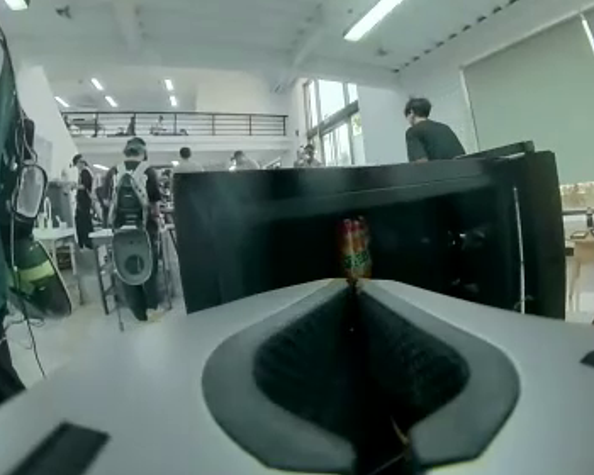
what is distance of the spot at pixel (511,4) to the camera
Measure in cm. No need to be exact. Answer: approximately 155 cm
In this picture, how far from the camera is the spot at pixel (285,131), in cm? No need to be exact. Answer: approximately 595 cm
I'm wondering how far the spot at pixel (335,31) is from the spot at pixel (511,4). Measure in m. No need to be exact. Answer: approximately 2.44 m
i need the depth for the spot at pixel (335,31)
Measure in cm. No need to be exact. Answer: approximately 256 cm
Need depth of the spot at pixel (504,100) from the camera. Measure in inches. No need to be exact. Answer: approximately 95 in
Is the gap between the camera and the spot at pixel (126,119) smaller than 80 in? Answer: no
